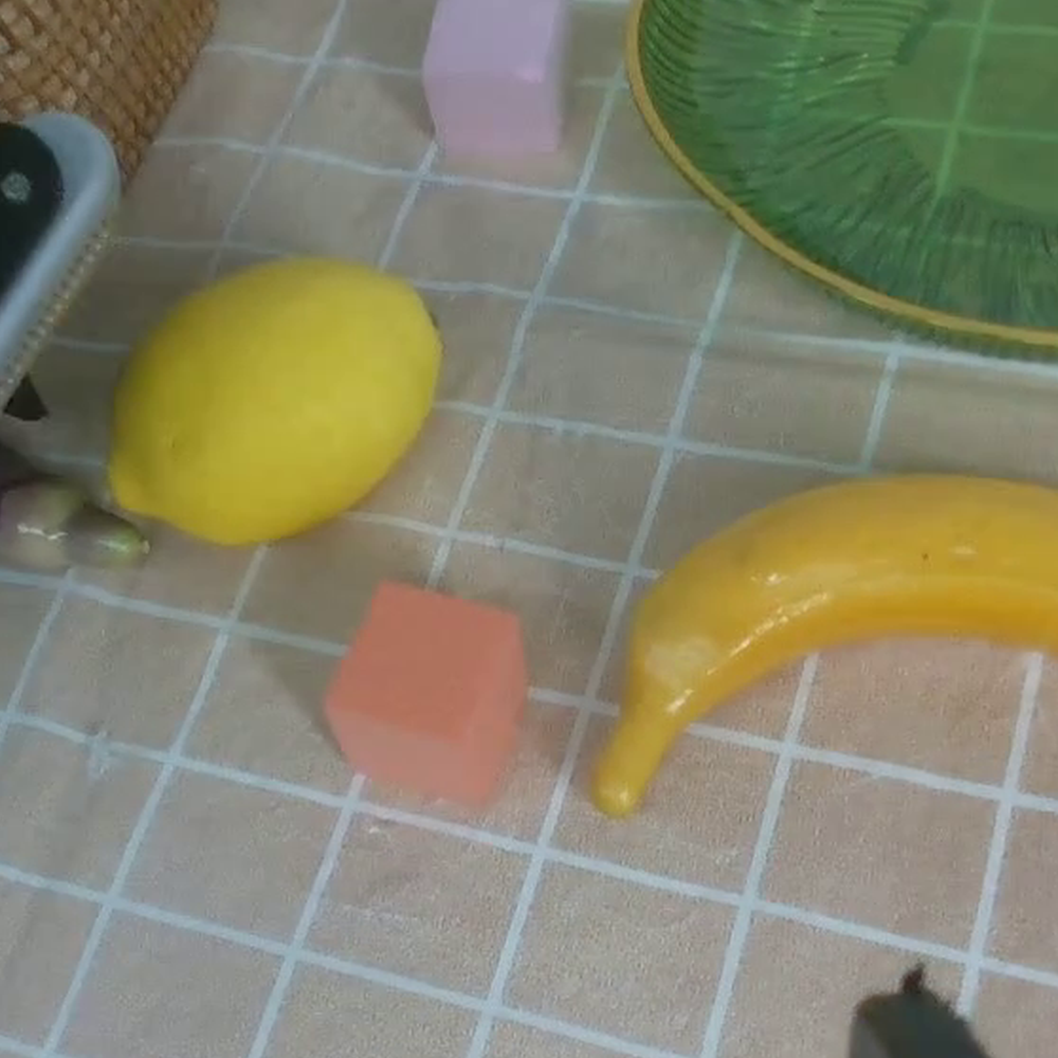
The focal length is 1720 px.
Q1. Before I do anything, I need to know how wide the orange cube seen at (433,677) is. Measure in meters.
A1. 0.044

Q2. Taking depth into account, what's the distance between the pink cube seen at (492,65) and the orange cube seen at (433,677)? Measure in meters.
A2. 0.192

